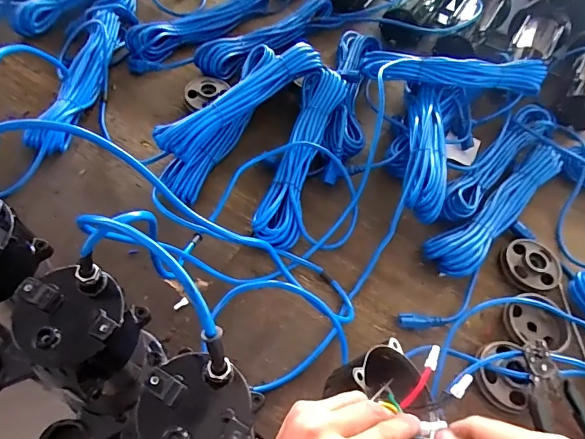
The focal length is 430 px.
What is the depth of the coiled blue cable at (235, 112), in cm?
73.2
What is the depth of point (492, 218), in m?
0.689
